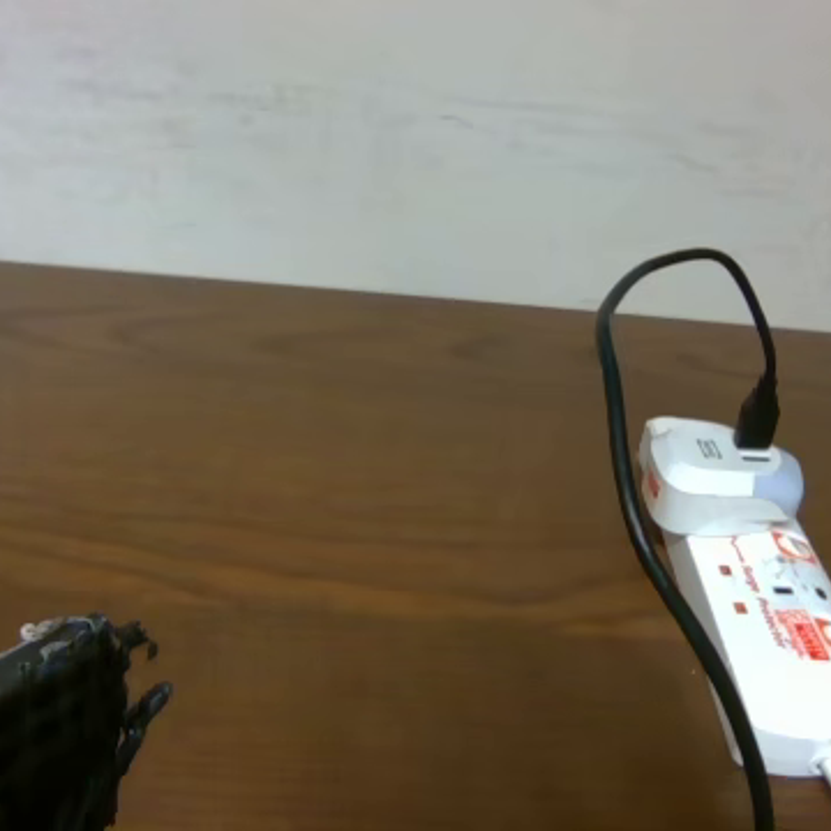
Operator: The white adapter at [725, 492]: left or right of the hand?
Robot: right
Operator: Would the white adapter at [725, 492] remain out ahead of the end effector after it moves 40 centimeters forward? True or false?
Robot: False.
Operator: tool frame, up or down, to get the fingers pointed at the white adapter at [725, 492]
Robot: Down.
